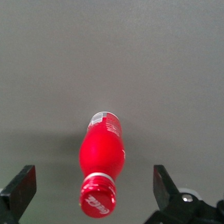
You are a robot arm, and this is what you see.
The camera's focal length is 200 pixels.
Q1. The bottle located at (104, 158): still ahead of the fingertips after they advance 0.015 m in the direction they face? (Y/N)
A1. Y.

